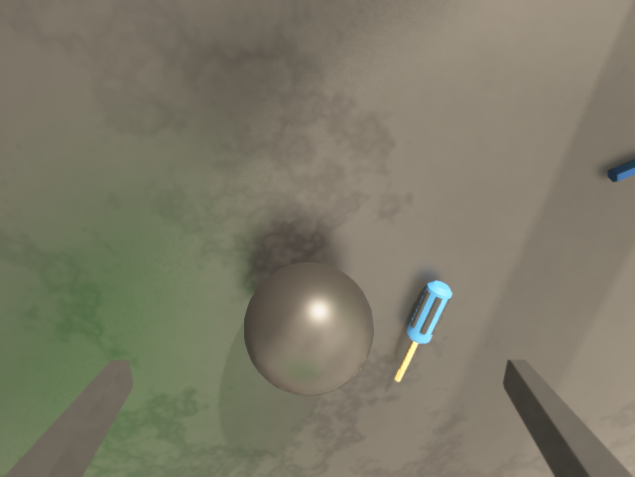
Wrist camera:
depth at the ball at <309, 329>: 19.2cm.
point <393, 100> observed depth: 21.6cm.
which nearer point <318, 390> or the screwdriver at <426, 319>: Point <318, 390>.
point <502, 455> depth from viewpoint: 37.4cm.
